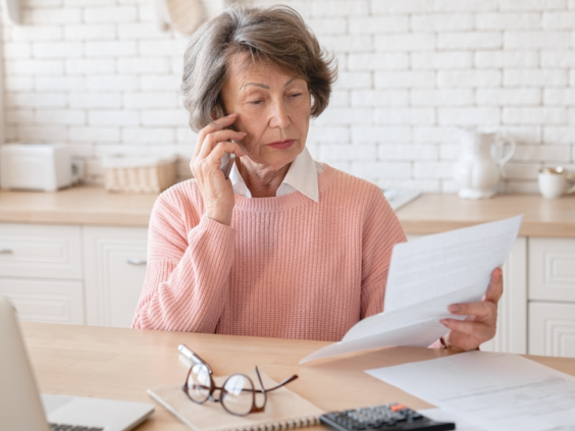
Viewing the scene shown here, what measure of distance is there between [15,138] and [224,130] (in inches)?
83.5

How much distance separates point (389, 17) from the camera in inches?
125

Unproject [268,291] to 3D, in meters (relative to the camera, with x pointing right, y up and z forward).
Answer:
(-0.04, -0.17, 1.79)

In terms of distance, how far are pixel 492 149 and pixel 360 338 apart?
1.94m

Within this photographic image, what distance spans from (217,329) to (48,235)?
1.42 meters

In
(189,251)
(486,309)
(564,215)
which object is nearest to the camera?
(486,309)

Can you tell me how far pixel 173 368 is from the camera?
4.56 ft

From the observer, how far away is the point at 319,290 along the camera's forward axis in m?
1.80

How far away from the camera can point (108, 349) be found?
1.49 m

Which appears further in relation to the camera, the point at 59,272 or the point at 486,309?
the point at 59,272

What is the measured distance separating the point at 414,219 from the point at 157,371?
1461 mm

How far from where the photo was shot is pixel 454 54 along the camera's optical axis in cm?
312

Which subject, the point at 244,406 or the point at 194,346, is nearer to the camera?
the point at 244,406

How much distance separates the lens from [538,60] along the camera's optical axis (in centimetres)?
305

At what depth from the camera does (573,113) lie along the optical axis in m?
3.05

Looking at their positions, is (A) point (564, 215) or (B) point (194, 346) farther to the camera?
(A) point (564, 215)

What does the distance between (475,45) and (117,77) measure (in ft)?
4.81

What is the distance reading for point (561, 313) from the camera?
262 cm

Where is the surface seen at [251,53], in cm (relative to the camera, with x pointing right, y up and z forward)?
(-8, 35, 177)

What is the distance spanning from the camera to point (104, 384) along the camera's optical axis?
1321mm

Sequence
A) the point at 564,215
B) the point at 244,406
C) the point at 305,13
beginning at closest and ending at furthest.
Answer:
1. the point at 244,406
2. the point at 564,215
3. the point at 305,13

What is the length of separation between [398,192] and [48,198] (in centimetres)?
137

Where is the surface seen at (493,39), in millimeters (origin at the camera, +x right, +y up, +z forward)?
(766, 655, 3081)
